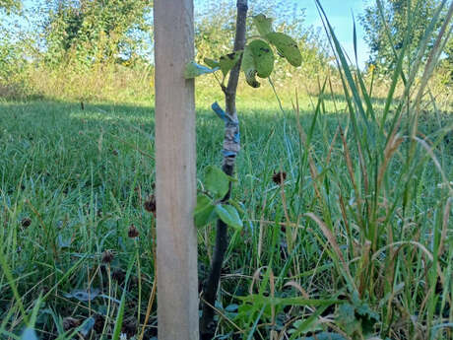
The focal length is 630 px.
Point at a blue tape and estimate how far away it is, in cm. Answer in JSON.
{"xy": [227, 125], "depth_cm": 70.8}
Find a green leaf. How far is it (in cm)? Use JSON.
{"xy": [249, 67], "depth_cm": 68.2}
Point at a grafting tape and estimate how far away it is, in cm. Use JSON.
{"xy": [228, 133], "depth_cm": 70.6}
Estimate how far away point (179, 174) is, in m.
0.663
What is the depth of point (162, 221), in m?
0.677
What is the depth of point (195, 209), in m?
0.678
